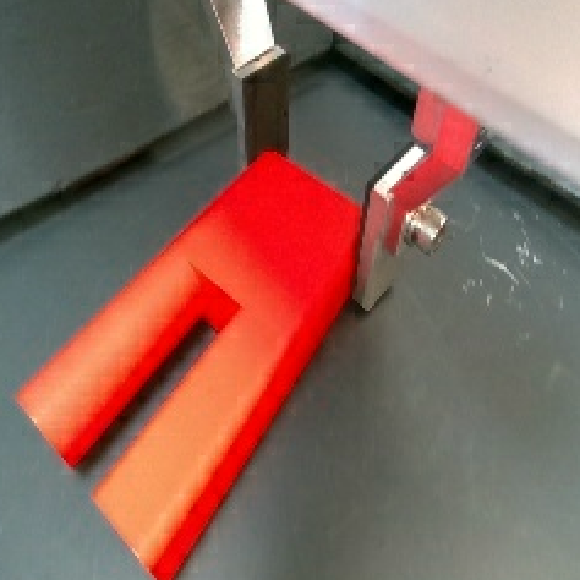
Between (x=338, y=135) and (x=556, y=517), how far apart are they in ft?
0.480

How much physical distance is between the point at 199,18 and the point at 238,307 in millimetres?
118

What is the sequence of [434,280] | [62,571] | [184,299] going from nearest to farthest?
[62,571] → [184,299] → [434,280]

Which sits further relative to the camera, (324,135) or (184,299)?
(324,135)

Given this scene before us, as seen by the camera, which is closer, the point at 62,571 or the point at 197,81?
the point at 62,571

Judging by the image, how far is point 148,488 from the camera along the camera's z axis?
9.3cm

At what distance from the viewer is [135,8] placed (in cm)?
16.4

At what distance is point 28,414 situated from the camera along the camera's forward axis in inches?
3.99

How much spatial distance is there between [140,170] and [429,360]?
0.441 feet

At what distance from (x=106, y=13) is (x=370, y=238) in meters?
0.130

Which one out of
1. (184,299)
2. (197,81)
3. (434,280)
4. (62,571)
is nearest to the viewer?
(62,571)

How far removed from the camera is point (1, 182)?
0.140 meters

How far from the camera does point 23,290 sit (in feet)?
0.440

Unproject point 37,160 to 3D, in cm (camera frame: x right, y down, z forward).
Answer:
(-9.7, -3.7, 14.6)

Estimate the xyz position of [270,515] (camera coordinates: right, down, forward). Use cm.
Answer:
(-0.5, 4.5, 10.0)

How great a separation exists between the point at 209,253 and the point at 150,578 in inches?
2.88

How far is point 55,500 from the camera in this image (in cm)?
9.9

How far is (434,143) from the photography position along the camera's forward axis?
108 mm

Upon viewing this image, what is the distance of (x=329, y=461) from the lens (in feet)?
0.357

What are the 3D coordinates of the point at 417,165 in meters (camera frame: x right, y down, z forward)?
(0.038, -0.028, 0.115)

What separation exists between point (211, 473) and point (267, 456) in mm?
18

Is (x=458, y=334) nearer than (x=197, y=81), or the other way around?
(x=458, y=334)

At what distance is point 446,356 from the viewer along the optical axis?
12.9 cm
